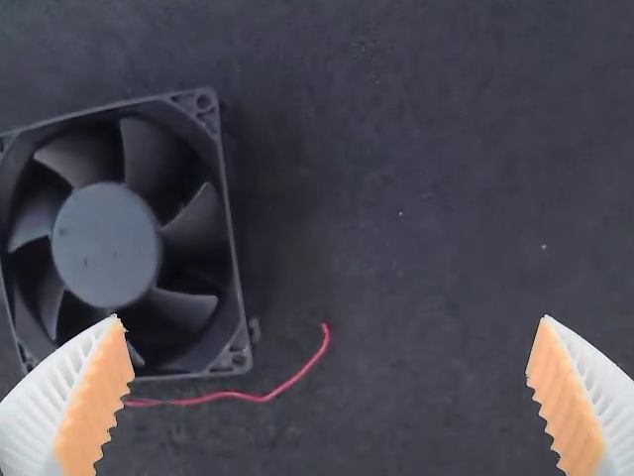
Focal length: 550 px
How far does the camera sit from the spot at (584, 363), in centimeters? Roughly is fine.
11 cm
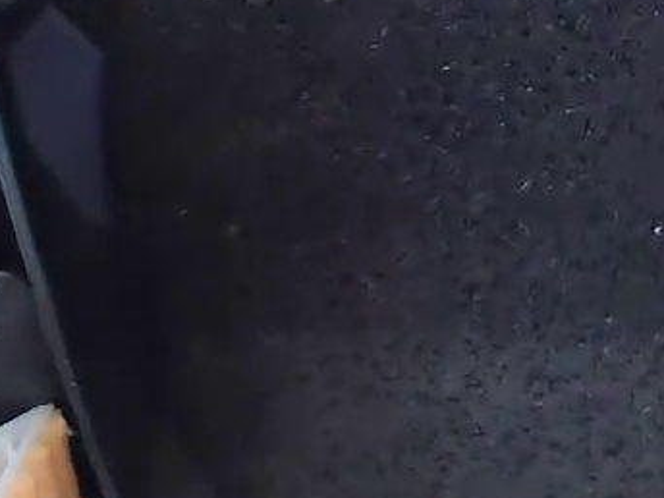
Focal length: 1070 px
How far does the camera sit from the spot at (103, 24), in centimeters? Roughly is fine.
11 cm
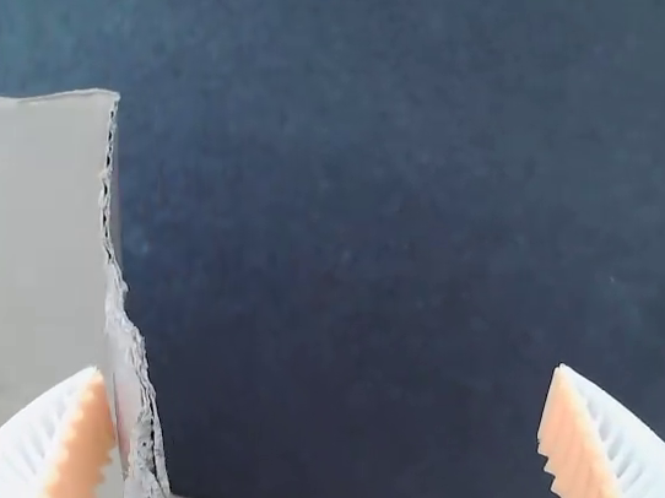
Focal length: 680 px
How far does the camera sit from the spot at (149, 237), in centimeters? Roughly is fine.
31 cm
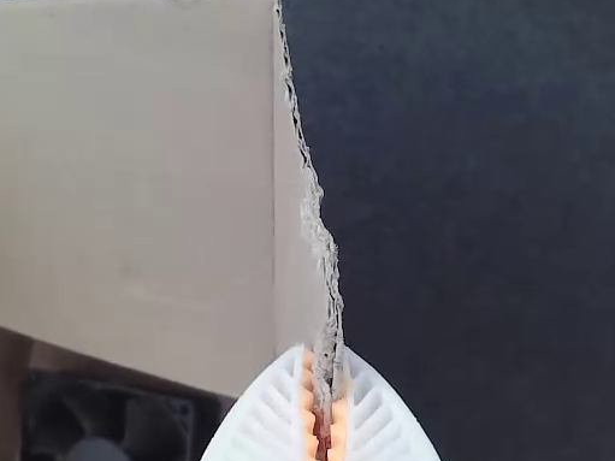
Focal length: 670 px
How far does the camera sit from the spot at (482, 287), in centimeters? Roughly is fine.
28 cm
